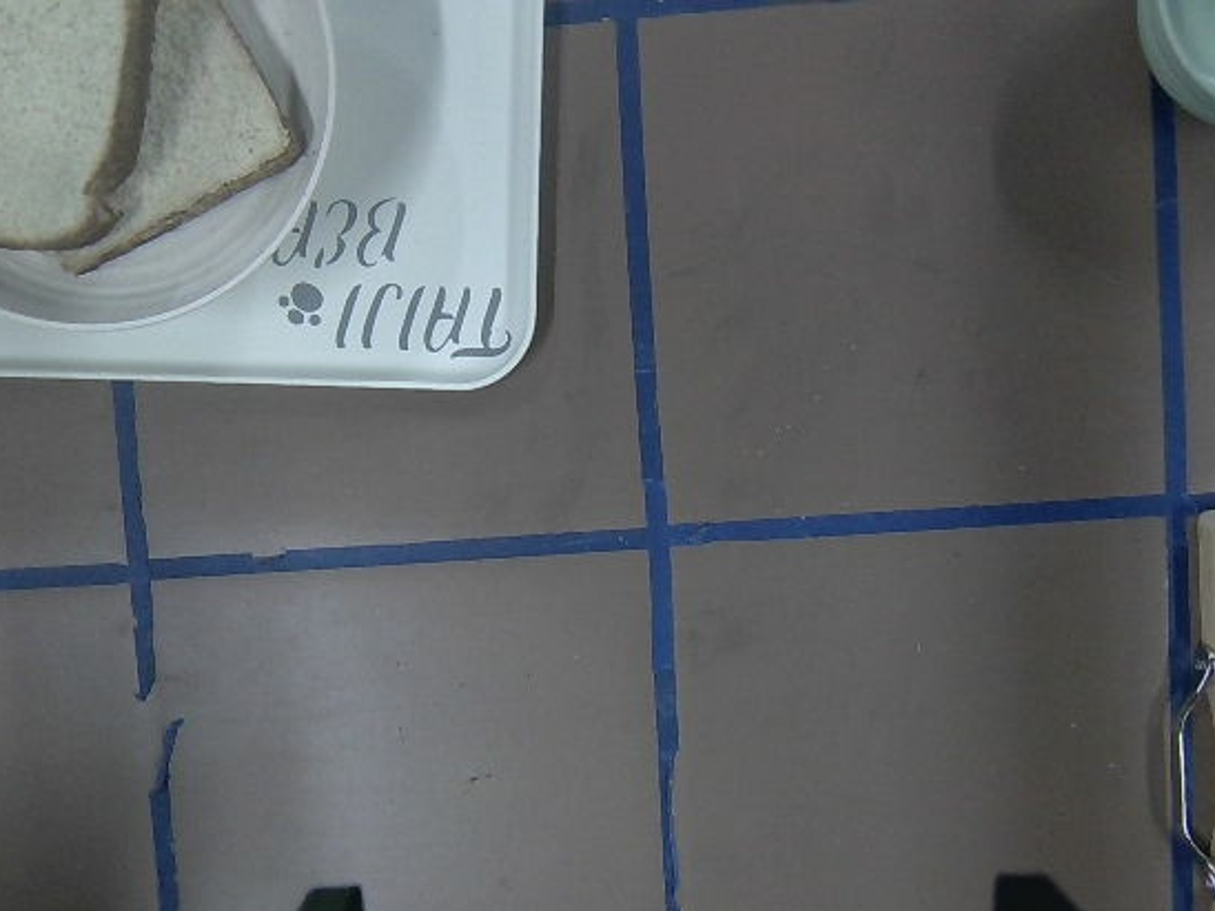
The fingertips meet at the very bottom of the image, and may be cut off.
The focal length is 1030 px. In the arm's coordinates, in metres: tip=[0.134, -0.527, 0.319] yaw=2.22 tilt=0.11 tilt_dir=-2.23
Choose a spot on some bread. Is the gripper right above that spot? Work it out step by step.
Bread: pixel (12, 98)
Spot straight below the gripper: (645, 651)
Gap right in the image ≈ -0.261 m
Gap up in the image ≈ 0.246 m
Image right, in the arm's axes = (cos(yaw), sin(yaw)) = (cos(2.22), sin(2.22)) = (-0.605, 0.797)
Image up, in the arm's axes = (-sin(yaw), cos(yaw)) = (-0.797, -0.605)
Move = gap right · image right + gap up · image up = -0.261 · (-0.605, 0.797) + 0.246 · (-0.797, -0.605) = (-0.038, -0.357) m
New position = tip + move = (0.134, -0.527) + (-0.038, -0.357) = (0.096, -0.884) m
Length of the move = √((-0.038)² + (-0.357)²) = 0.359 m
Lined up (within 0.02 m)? 0.359 ≥ 0.02, so no
